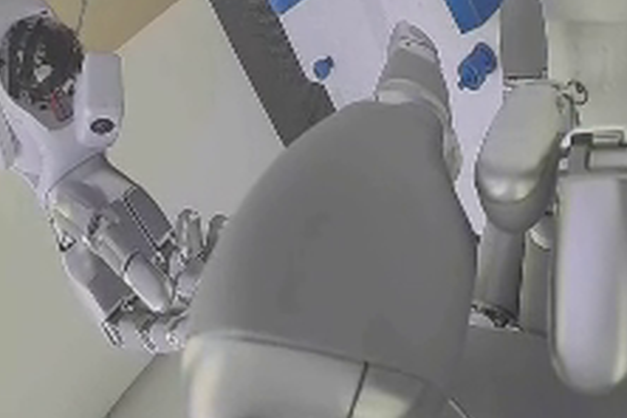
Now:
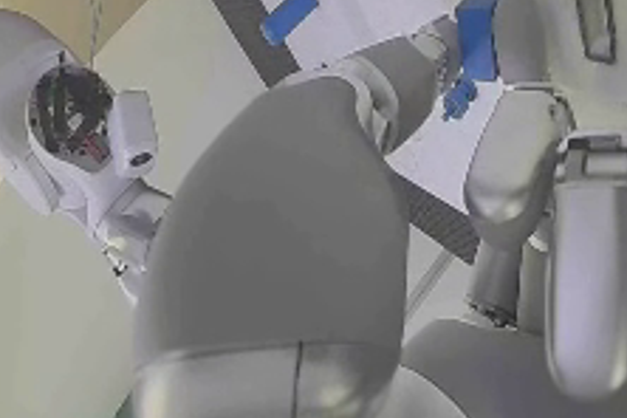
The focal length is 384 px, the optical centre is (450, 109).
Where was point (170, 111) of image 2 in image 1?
[165, 139]
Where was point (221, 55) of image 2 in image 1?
[220, 89]
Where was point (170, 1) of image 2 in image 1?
[173, 28]
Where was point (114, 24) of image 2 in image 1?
[115, 42]
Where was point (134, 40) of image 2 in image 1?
[134, 62]
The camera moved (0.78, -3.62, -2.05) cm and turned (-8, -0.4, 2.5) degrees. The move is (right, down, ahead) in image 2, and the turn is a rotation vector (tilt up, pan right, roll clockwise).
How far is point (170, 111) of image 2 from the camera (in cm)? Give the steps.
In image 1: (165, 139)
Lens distortion: too large to triangulate
Estimated depth ≈ 118.7 cm
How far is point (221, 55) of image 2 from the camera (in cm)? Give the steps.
In image 1: (220, 89)
Lens distortion: too large to triangulate
Estimated depth ≈ 130.5 cm
